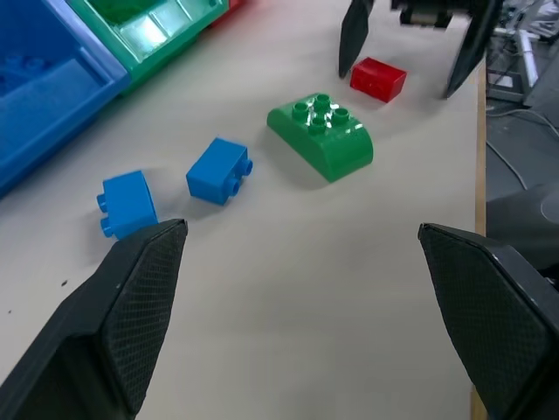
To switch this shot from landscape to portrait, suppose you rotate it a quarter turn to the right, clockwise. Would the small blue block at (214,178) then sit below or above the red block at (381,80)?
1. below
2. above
2

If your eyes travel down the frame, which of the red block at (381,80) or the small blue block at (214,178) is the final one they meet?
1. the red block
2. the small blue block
2

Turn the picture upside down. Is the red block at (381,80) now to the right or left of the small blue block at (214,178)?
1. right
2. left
2

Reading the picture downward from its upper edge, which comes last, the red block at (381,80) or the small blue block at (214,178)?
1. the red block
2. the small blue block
2

